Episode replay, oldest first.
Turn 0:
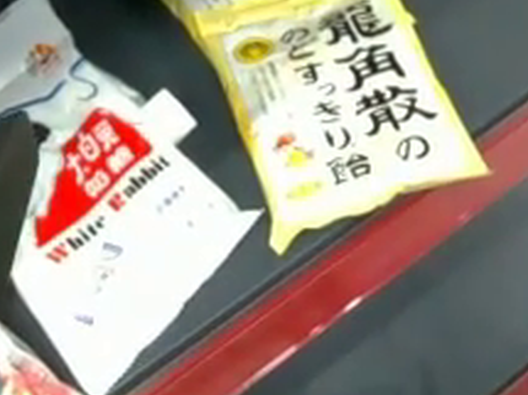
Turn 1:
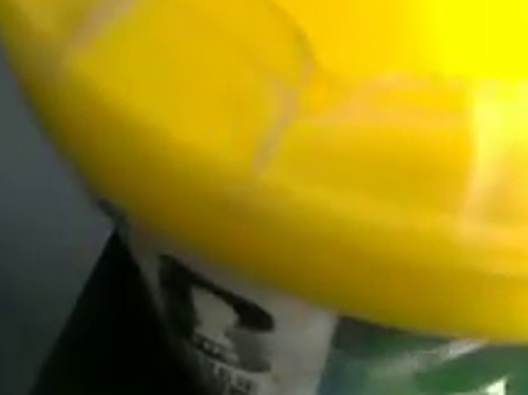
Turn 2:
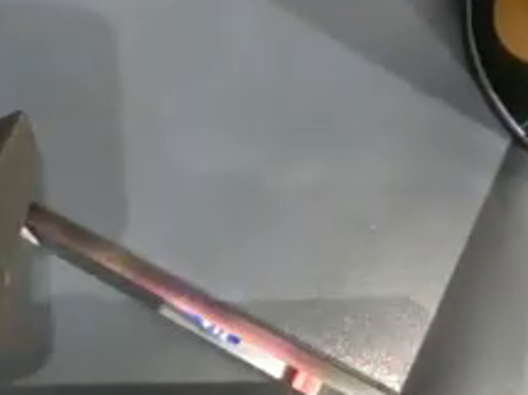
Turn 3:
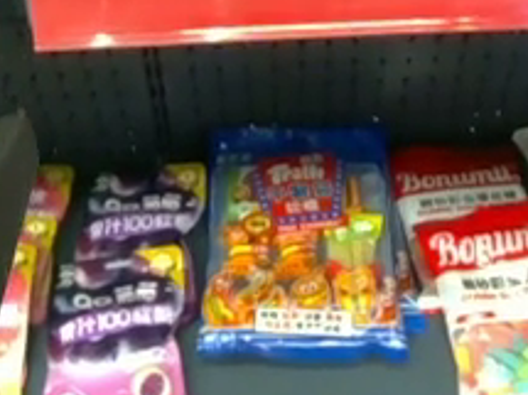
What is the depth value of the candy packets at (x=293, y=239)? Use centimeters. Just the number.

67.5

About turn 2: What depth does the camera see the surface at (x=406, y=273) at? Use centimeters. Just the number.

14.3

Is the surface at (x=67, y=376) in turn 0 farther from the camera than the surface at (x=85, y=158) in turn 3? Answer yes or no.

no

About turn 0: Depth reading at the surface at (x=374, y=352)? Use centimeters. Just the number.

85.0

